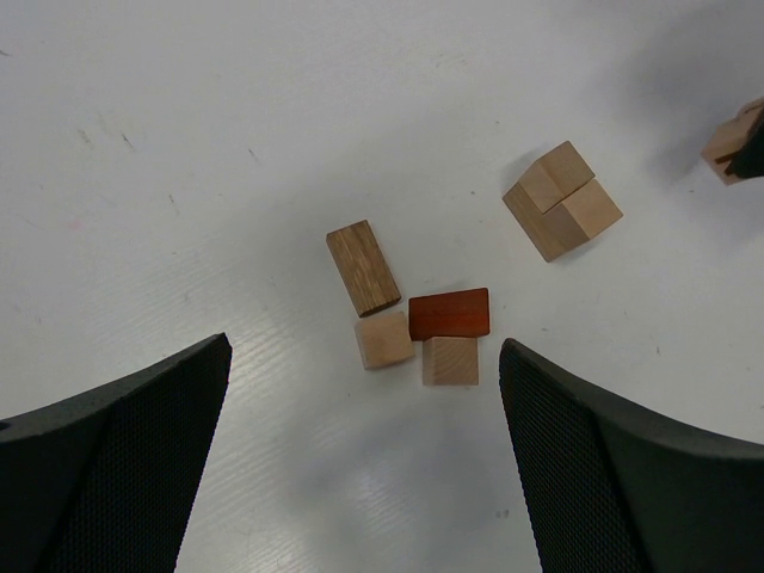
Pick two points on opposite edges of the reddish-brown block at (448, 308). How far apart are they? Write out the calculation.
Physical span ≈ 2.7 cm
Edges: (447, 294), (451, 335)
Span in the image = √((451 − 447)² + (335 − 294)²) = 41 px
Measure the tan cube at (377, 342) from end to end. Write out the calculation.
Physical span ≈ 3.1 cm
Edges: (360, 346), (409, 335)
Span in the image = √((409 − 360)² + (346 − 335)²) = 50 px
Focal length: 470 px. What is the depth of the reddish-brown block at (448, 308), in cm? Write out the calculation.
Distance from the camera = focal length × physical span ÷ span in the image = 470 × 2.7 ÷ 41 = 31.0 cm
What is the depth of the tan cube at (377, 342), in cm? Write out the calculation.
Distance from the camera = focal length × physical span ÷ span in the image = 470 × 3.1 ÷ 50 = 29.1 cm
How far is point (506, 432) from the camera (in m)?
0.314
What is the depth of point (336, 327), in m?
0.314
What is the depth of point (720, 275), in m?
0.360
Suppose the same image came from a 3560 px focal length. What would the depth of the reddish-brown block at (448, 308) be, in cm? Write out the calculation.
Distance from the camera = focal length × physical span ÷ span in the image = 3560 × 2.7 ÷ 41 = 234.4 cm
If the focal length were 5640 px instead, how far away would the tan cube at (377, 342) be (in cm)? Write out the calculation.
Distance from the camera = focal length × physical span ÷ span in the image = 5640 × 3.1 ÷ 50 = 349.7 cm
